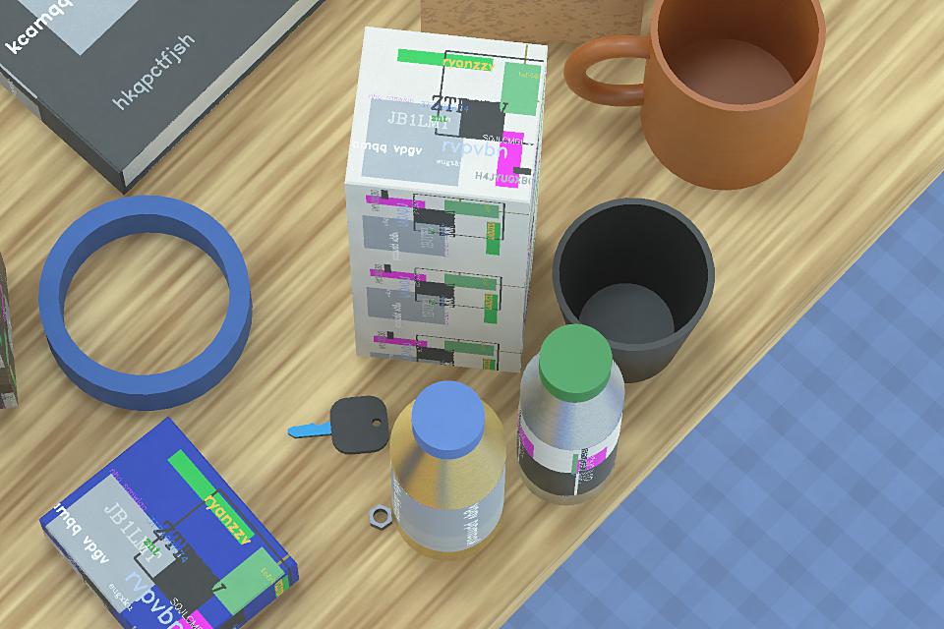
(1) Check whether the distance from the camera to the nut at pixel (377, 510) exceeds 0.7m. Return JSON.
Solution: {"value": true}
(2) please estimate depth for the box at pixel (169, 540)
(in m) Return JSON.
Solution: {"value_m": 1.68}
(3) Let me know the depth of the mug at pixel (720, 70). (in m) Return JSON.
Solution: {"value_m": 1.78}
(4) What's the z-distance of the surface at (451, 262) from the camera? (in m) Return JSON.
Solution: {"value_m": 1.61}
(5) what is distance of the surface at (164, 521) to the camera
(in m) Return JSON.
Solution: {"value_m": 1.69}
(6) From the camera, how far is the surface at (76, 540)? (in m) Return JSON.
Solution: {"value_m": 1.68}
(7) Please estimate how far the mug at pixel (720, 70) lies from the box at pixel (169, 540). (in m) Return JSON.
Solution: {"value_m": 0.34}
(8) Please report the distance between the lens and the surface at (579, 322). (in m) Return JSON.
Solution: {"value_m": 1.67}
